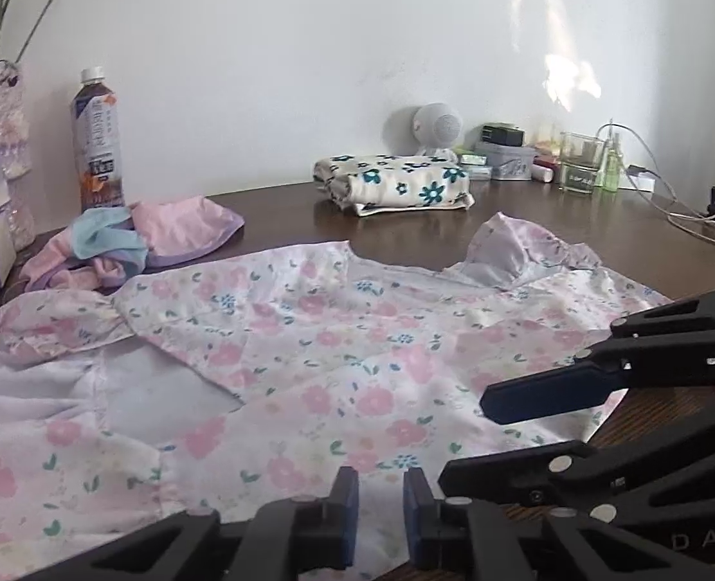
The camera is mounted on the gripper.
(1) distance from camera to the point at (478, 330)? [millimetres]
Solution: From the viewpoint of this photo, the point at (478, 330) is 306 millimetres away.
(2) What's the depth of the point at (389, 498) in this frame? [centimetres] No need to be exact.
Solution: The camera is separated from the point at (389, 498) by 17 centimetres.
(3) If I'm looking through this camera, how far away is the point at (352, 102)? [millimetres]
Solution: From where the picture was taken, the point at (352, 102) is about 744 millimetres away.
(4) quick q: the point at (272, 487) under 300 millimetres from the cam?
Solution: yes
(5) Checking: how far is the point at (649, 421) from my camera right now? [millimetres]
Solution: Looking through the camera, the point at (649, 421) is about 221 millimetres away.
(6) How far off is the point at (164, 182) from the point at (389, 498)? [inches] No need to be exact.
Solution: In the real scene, the point at (389, 498) and the point at (164, 182) are separated by 24 inches, point to point.
